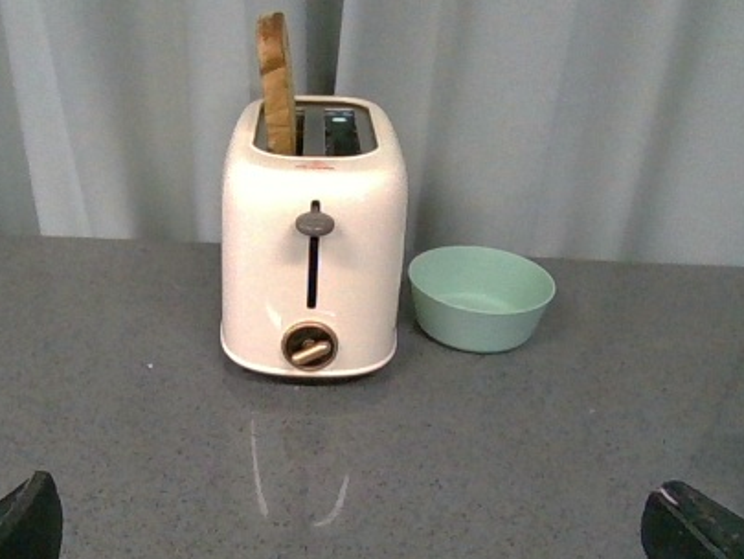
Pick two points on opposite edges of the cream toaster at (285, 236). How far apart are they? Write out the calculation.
Actual size ≈ 12.1 cm
Endpoints: (222, 236), (402, 238)
Size in pixels = √((402 − 222)² + (238 − 236)²) = 180 px
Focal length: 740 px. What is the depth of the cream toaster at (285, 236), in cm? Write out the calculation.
Depth = focal length × actual size ÷ size in pixels = 740 × 12.1 ÷ 180 = 49.7 cm
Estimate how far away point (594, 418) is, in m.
0.526
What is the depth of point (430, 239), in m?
0.768
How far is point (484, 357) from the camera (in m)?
0.591
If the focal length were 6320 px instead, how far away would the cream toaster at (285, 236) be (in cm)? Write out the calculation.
Depth = focal length × actual size ÷ size in pixels = 6320 × 12.1 ÷ 180 = 424.8 cm
